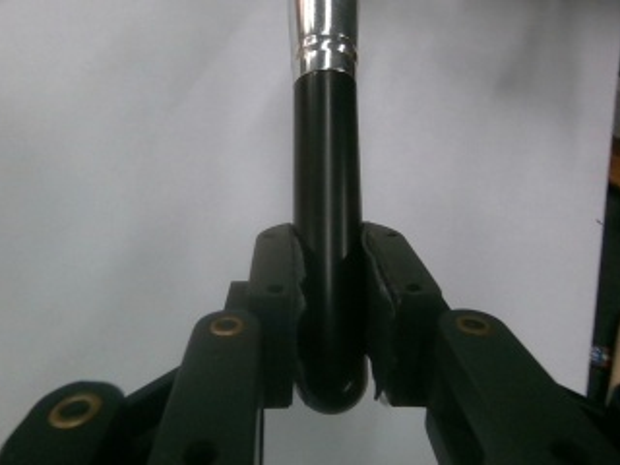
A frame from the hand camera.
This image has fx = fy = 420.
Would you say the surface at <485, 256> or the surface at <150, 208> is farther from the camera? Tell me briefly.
Probably the surface at <485, 256>.
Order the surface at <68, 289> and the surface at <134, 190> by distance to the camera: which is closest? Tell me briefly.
Closer: the surface at <68, 289>
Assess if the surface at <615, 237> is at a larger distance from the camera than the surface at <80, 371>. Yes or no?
yes
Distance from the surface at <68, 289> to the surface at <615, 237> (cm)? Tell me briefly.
Close to 32.5 centimetres.
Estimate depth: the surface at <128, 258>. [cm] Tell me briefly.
Its depth is about 14.6 centimetres.
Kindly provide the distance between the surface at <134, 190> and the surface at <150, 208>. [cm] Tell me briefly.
My estimate is 1.0 centimetres.
